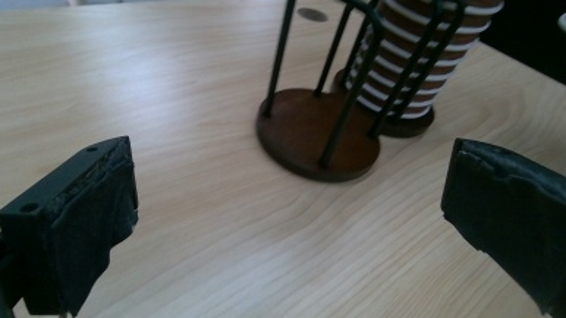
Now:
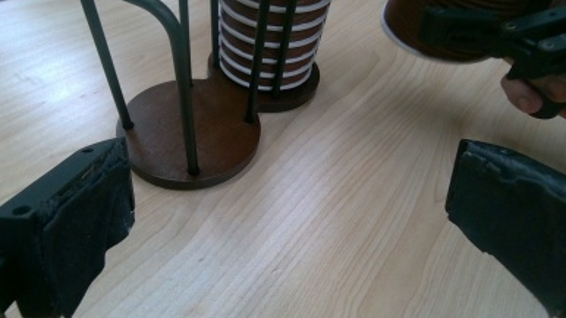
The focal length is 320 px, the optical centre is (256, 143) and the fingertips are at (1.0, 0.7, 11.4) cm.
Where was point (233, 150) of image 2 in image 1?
[356, 157]
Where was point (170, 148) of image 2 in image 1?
[303, 141]
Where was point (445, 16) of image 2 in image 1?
out of view
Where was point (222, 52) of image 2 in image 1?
[354, 73]
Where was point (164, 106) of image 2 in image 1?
[297, 106]
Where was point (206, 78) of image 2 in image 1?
[330, 93]
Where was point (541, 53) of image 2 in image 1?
out of view
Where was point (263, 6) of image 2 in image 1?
[423, 39]
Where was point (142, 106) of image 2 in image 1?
[279, 102]
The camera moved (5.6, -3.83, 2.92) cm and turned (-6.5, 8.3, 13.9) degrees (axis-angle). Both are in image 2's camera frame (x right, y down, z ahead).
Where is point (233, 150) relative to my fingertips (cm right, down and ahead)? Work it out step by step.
In image 1: (356, 157)
Lens distortion: small
Without the rotation = (356, 157) rotated by (6.5, -8.3, -13.9) degrees = (304, 103)
Disparity in x = 304 − 233 = 71 px
Pixels from centre = 304 − 256 = 48 px
Depth = (focal length × move right − pixels from centre × move ahead) ÷ disparity = (320 × 5.6 − 48 × 2.92) ÷ 71 = (1792 − 140.16) ÷ 71 = 1651.84 ÷ 71 = 23.3 cm
Right of the camera = (x − centre x) × depth ÷ focal length = (233 − 256) × 23.3 ÷ 320 = -1.7 cm
Down from the camera = (y − centre y) × depth ÷ focal length = (150 − 143) × 23.3 ÷ 320 = 0.5 cm
From the fingertips = (right, down, depth) − fingertips = (-1.7, 0.5, 23.3) − (1.0, 0.7, 11.4) = (-2.7, -0.2, 11.9) cm
Would closing now pinch that exact spot? no
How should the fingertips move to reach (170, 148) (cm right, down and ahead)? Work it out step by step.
In image 1: (303, 141)
Lens distortion: small
Without the rotation = (303, 141) rotated by (6.5, -8.3, -13.9) degrees = (251, 99)
Disparity in x = 251 − 170 = 81 px
Pixels from centre = 251 − 256 = -5 px
Depth = (focal length × move right − pixels from centre × move ahead) ÷ disparity = (320 × 5.6 − (-5) × 2.92) ÷ 81 = (1792 − (-14.6)) ÷ 81 = 1806.6 ÷ 81 = 22.3 cm
Right of the camera = (x − centre x) × depth ÷ focal length = (170 − 256) × 22.3 ÷ 320 = -6.0 cm
Down from the camera = (y − centre y) × depth ÷ focal length = (148 − 143) × 22.3 ÷ 320 = 0.3 cm
From the fingertips = (right, down, depth) − fingertips = (-6.0, 0.3, 22.3) − (1.0, 0.7, 11.4) = (-7.0, -0.4, 10.9) cm
Would closing now pinch that exact spot? no
